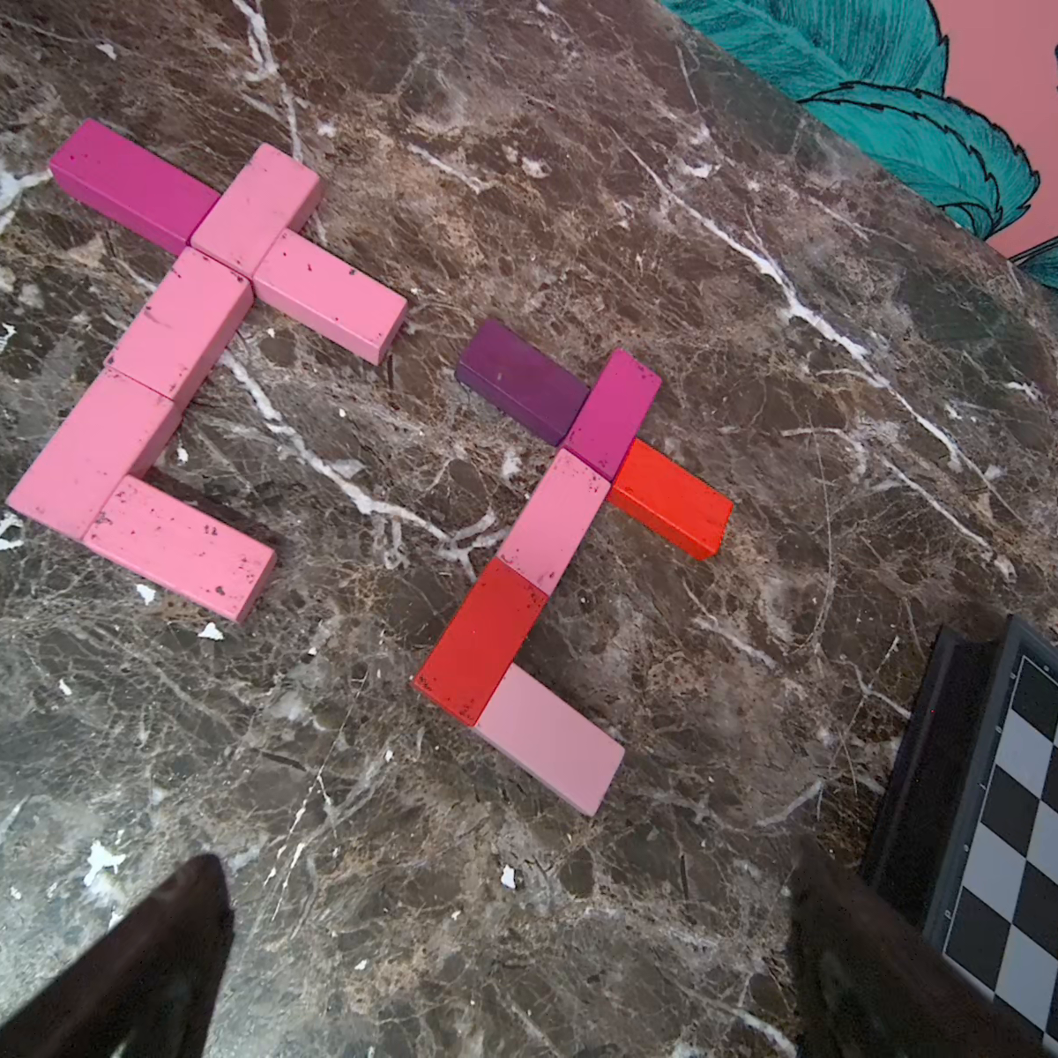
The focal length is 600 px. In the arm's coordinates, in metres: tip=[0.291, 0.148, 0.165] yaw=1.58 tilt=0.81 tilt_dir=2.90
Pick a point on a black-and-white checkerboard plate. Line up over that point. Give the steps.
Black-and-white checkerboard plate: at (1057, 853)
Spot straight below the gripper: (410, 802)
Offset right in the picture ≈ 0.294 m
Offset up in the picture ≈ -0.021 m
Picture right, in the arm's axes = (cos(yaw), sin(yaw)) = (cos(1.58), sin(1.58)) = (-0.009, 1.000)
Picture up, in the arm's axes = (-sin(yaw), cos(yaw)) = (-1.000, -0.009)
Move = offset right · picture right + offset up · picture up = 0.294 · (-0.009, 1.000) + (-0.021) · (-1.000, -0.009) = (0.018, 0.294) m
Goal = tip + move = (0.291, 0.148) + (0.018, 0.294) = (0.309, 0.442) m
Length of the move = √(0.018² + 0.294²) = 0.295 m
Lined up before moving (within 0.02 m)? 0.295 ≥ 0.02, so no
